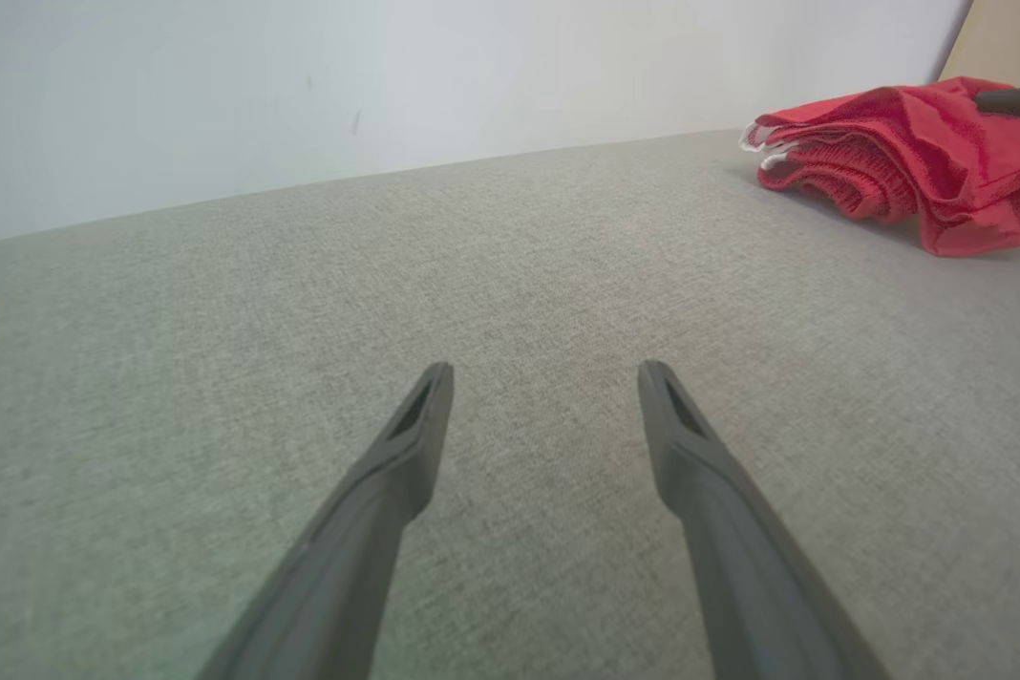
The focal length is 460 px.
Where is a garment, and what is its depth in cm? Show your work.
Location: (894, 149)
Endpoints: (908, 87), (930, 251)
Span in pixels = sqrt((930 - 908)^2 + (251 - 87)^2) = 165 px
Real span ≈ 9.1 cm
Depth = focal length * real span / span in pixels = 460 * 9.1 / 165 = 25.4 cm
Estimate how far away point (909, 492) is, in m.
0.129
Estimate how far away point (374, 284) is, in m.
0.175
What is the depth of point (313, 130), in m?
0.413
